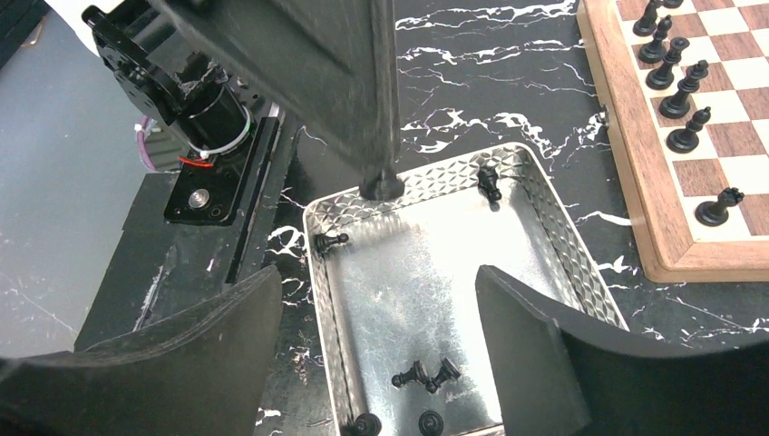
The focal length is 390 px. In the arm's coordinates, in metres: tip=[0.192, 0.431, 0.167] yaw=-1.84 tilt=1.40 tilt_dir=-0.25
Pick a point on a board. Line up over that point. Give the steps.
Board: pixel (690, 252)
Going straight down, the gripper lands at: (410, 351)
Offset right in the picture ≈ 0.185 m
Offset up in the picture ≈ 0.048 m
Picture right, in the arm's axes = (cos(yaw), sin(yaw)) = (cos(-1.84), sin(-1.84)) = (-0.266, -0.964)
Picture up, in the arm's axes = (-sin(yaw), cos(yaw)) = (0.964, -0.266)
Move = offset right · picture right + offset up · picture up = 0.185 · (-0.266, -0.964) + 0.048 · (0.964, -0.266) = (-0.003, -0.191) m
Target = tip + move = (0.192, 0.431) + (-0.003, -0.191) = (0.189, 0.240) m
Distance to move = √((-0.003)² + (-0.191)²) = 0.191 m
Lined up before moving (within 0.02 m)? 0.191 ≥ 0.02, so no
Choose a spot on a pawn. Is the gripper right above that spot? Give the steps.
Pawn: pixel (682, 141)
Going straight down, the gripper lands at: (410, 351)
Offset right in the picture ≈ 0.204 m
Offset up in the picture ≈ 0.128 m
Picture right, in the arm's axes = (cos(yaw), sin(yaw)) = (cos(-1.84), sin(-1.84)) = (-0.266, -0.964)
Picture up, in the arm's axes = (-sin(yaw), cos(yaw)) = (0.964, -0.266)
Move = offset right · picture right + offset up · picture up = 0.204 · (-0.266, -0.964) + 0.128 · (0.964, -0.266) = (0.069, -0.231) m
Target = tip + move = (0.192, 0.431) + (0.069, -0.231) = (0.261, 0.200) m
Distance to move = √(0.069² + (-0.231)²) = 0.241 m
Lined up (within 0.02 m)? 0.241 ≥ 0.02, so no
